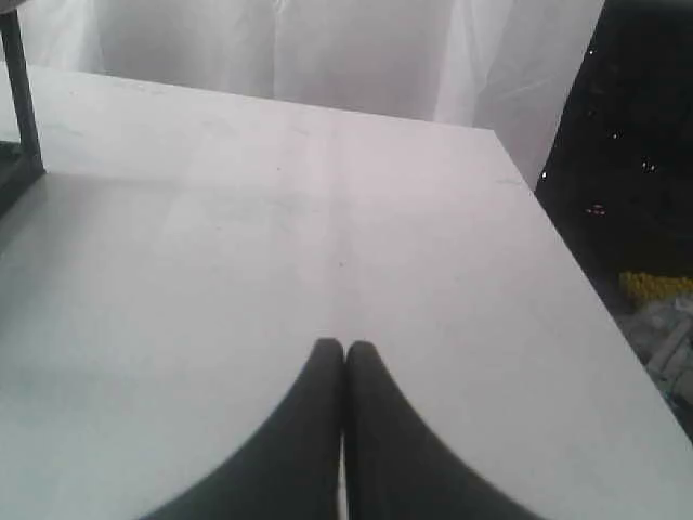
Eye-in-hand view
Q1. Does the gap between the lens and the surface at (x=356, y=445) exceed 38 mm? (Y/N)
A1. Y

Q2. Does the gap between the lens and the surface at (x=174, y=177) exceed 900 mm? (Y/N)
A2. N

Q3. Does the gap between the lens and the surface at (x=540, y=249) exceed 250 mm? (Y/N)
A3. Y

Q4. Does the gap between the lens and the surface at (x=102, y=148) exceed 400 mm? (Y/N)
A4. Y

